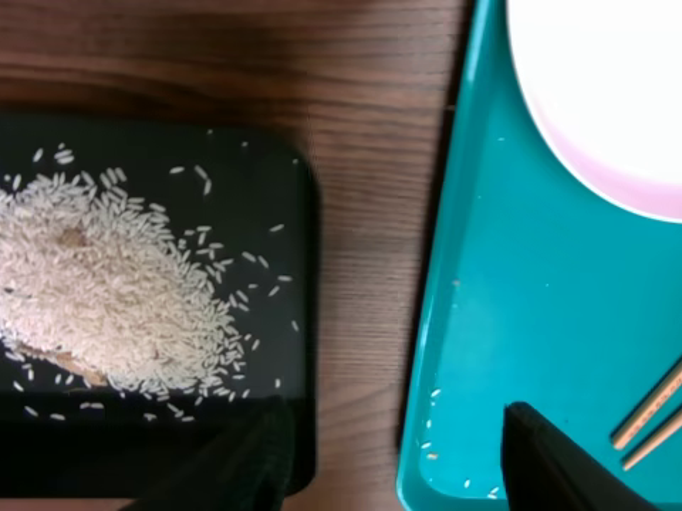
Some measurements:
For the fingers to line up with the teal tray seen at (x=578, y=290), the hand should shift 9.1 cm to the right.
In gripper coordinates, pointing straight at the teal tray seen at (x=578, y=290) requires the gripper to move down.
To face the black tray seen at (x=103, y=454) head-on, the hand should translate 15.9 cm to the left and 13.1 cm down.
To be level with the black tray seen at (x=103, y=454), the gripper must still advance 10.2 cm.
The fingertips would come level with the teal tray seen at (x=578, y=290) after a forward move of 13.2 cm.
